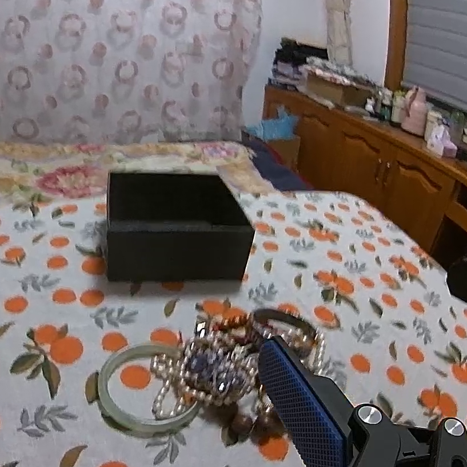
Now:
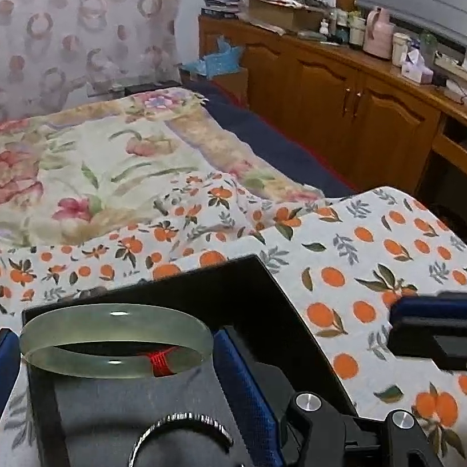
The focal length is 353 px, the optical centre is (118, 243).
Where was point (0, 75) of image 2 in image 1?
[86, 108]
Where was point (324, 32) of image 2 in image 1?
[369, 109]
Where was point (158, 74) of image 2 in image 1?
[222, 132]
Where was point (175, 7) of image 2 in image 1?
[245, 74]
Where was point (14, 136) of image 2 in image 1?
[92, 156]
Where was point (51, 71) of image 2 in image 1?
[130, 113]
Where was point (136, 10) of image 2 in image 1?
[211, 71]
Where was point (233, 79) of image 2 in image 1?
[286, 145]
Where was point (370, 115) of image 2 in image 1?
[396, 184]
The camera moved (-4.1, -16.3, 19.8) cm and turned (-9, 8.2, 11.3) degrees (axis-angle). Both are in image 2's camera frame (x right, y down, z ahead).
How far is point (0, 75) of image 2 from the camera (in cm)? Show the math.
Match in image 1: (86, 108)
Lens distortion: too large to triangulate
Depth ≈ 165.7 cm
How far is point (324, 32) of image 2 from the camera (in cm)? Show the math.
Match in image 1: (369, 109)
Lens distortion: too large to triangulate
Depth ≈ 126.0 cm
